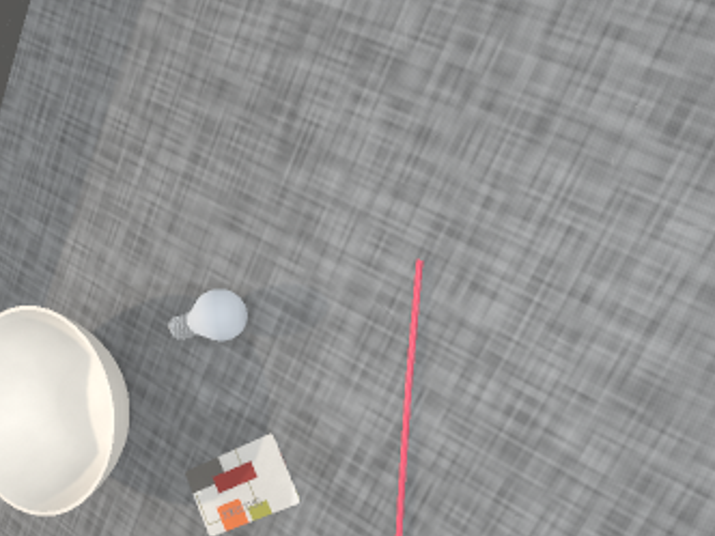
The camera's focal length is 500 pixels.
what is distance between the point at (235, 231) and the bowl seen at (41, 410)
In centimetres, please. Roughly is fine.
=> 23 centimeters.
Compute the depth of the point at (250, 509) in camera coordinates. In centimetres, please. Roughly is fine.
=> 34 centimeters.
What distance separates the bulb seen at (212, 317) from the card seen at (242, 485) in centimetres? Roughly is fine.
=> 13 centimeters.
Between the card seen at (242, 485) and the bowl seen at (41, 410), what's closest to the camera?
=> The card.
